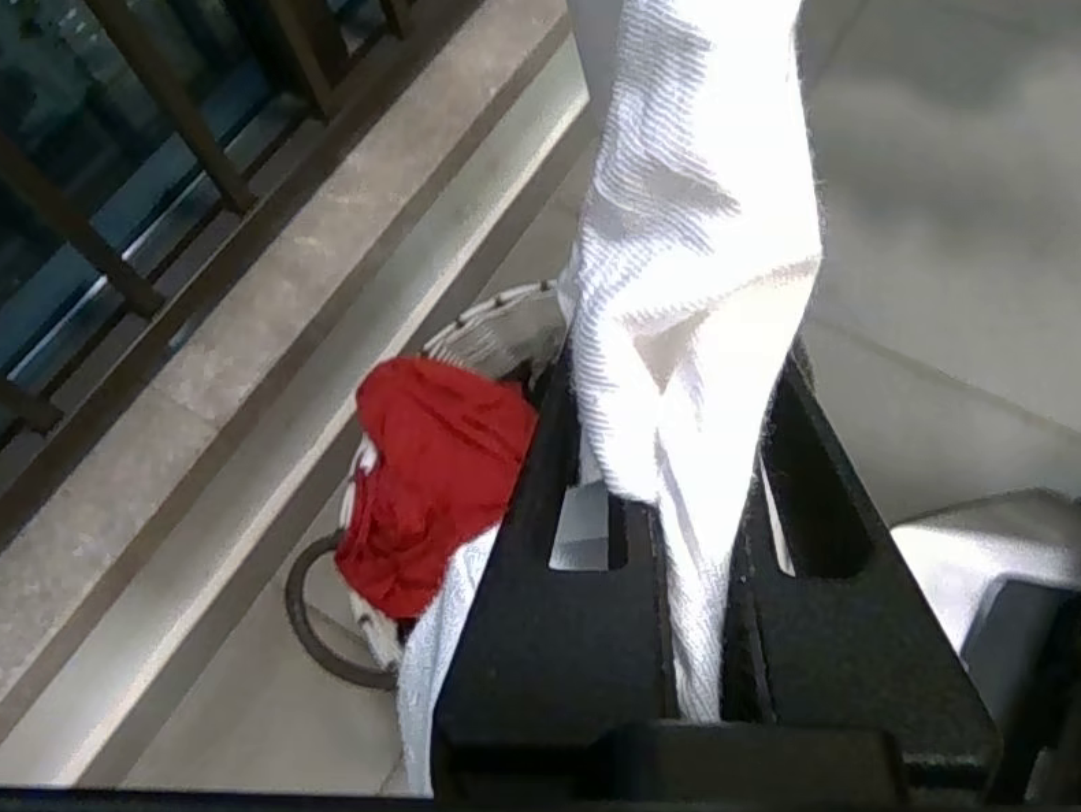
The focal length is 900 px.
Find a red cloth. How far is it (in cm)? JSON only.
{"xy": [450, 421], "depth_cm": 69.8}
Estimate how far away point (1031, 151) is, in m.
1.229
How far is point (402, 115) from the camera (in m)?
0.975
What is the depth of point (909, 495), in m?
1.022
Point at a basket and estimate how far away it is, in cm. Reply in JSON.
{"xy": [505, 336], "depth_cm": 82.8}
